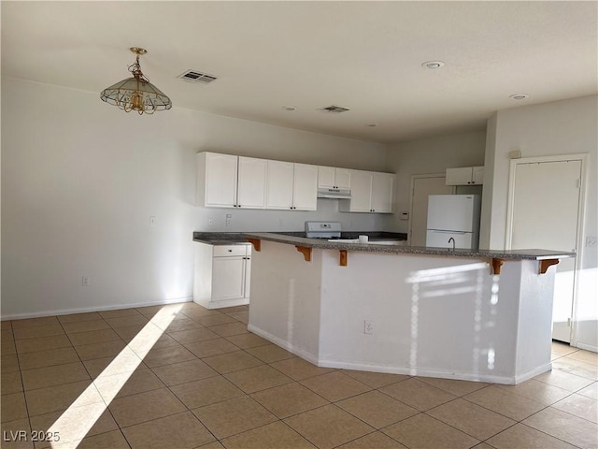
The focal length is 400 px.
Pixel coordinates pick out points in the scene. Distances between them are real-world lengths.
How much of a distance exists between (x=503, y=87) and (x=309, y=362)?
10.9ft

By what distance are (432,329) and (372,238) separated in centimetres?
403

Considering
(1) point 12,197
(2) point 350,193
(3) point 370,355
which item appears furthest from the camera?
(2) point 350,193

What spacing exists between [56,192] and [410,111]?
444 centimetres

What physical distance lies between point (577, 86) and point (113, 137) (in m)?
5.16

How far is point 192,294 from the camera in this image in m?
5.78

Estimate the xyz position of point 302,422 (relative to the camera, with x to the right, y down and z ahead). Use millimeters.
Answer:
(21, 1263, 2578)

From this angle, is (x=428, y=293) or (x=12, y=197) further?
(x=12, y=197)

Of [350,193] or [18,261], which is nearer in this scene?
[18,261]

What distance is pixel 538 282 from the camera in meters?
3.43

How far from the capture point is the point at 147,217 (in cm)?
531

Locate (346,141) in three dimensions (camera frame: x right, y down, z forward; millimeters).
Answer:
(854, -1497, 7305)

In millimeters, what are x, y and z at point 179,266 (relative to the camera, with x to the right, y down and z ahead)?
(-1661, 580, 5625)

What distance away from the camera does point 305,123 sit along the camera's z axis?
6141mm

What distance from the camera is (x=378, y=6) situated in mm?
2607

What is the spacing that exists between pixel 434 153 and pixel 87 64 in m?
5.32

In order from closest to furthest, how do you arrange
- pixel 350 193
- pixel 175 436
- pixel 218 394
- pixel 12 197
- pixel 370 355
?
pixel 175 436 → pixel 218 394 → pixel 370 355 → pixel 12 197 → pixel 350 193

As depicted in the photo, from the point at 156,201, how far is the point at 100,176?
0.75m

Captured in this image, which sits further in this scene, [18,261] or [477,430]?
[18,261]

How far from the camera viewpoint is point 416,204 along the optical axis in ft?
23.9

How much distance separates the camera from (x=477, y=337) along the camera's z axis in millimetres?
3299

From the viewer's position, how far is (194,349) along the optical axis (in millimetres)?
3850

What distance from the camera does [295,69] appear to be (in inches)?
151
